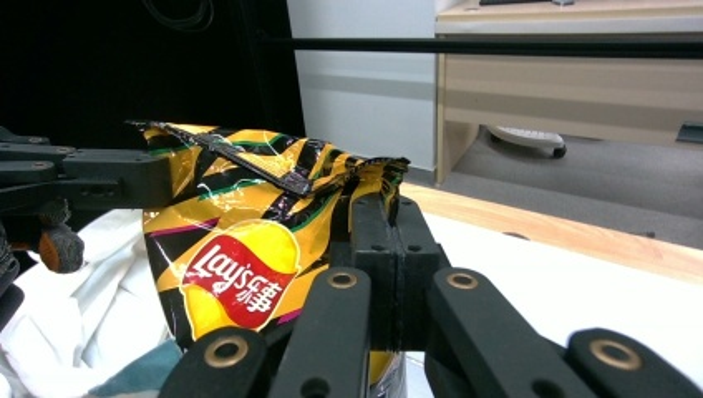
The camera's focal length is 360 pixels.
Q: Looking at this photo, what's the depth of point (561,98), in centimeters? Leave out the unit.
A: 126.9
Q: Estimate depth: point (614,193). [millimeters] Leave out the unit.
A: 1500
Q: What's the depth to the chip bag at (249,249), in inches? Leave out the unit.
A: 6.1
